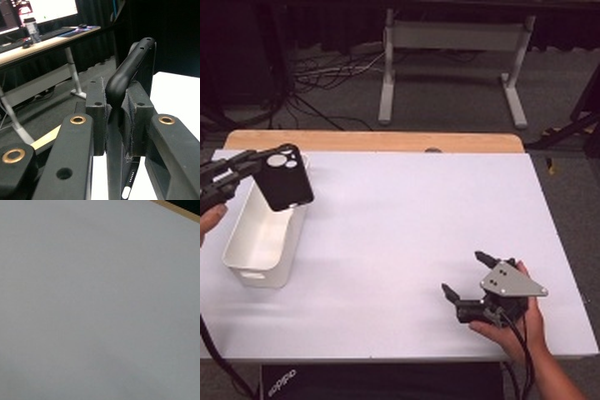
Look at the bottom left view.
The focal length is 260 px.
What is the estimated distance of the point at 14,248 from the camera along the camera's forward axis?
0.829 feet

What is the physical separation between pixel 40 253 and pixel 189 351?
0.16 m

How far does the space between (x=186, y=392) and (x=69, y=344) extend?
84mm

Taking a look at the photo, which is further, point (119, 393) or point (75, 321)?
point (75, 321)

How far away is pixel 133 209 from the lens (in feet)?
1.34

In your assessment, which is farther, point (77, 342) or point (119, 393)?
point (77, 342)

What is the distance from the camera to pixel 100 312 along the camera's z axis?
21.7 cm

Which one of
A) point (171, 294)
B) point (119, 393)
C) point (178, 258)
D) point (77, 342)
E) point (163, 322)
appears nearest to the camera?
point (119, 393)

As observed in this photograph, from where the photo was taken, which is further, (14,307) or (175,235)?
(175,235)

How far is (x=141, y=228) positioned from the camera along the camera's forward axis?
35.9 cm

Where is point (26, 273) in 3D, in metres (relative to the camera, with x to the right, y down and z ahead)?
(-0.067, -0.023, 0.228)

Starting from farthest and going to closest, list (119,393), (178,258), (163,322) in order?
1. (178,258)
2. (163,322)
3. (119,393)

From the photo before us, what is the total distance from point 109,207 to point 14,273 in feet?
0.71

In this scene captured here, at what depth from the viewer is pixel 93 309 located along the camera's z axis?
21.8 centimetres

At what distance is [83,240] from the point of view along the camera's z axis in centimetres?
29.8

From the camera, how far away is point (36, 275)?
0.759 feet

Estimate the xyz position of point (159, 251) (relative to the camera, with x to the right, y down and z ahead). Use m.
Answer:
(0.070, -0.059, 0.322)

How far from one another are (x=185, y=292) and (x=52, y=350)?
154 millimetres

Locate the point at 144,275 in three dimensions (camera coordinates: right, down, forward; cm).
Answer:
(4.4, -2.5, 27.5)

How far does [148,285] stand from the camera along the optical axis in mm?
265

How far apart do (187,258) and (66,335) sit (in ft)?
0.66

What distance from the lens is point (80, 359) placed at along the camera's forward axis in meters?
0.18

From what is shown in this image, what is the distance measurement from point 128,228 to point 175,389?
228 millimetres
